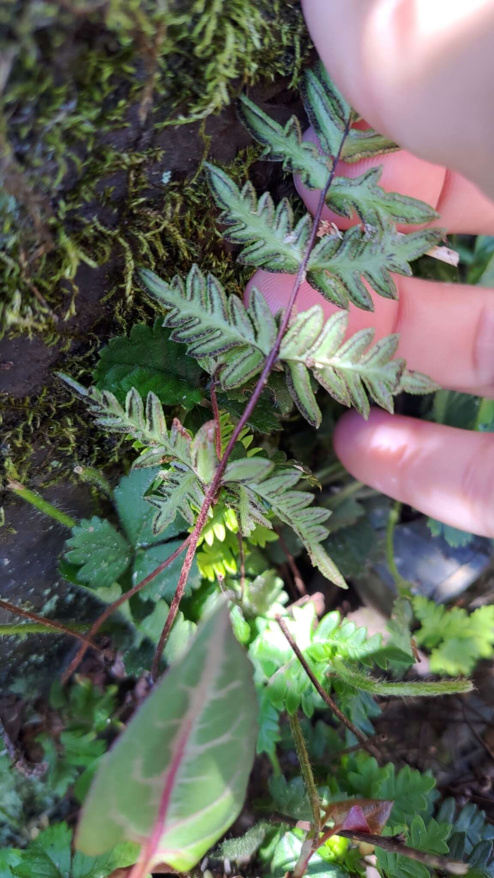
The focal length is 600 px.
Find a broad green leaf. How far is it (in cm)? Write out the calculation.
Position in the image: (149, 367)
Endpoints: (99, 353), (199, 381)
Size in pixels = √((199 - 99)² + (381 - 353)²) = 104 px
True size ≈ 1.9 cm
Distance = focal length × true size / size in pixels = 600 × 1.9 / 104 = 11.0 cm
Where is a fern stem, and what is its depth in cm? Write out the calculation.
Position in the image: (243, 418)
Endpoints: (155, 672), (349, 119)
Size in pixels = √((349 - 155)² + (672 - 119)²) = 586 px
True size ≈ 9.4 cm
Distance = focal length × true size / size in pixels = 600 × 9.4 / 586 = 9.6 cm
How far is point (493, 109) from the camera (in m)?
0.074
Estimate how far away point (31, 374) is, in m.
0.101
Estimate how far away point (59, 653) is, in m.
0.147
